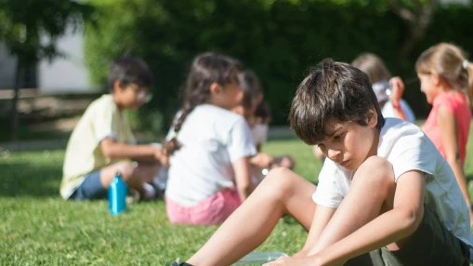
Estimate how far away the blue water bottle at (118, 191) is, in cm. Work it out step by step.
Edge pixels: (117, 172), (115, 215)
Real span ≈ 35.7 cm
Span in the image = sqrt((117 - 115)^2 + (215 - 172)^2) = 43 px
Focal length ≈ 670 px
Distance from the camera = focal length * real span / span in the image = 670 * 35.7 / 43 = 556.3 cm
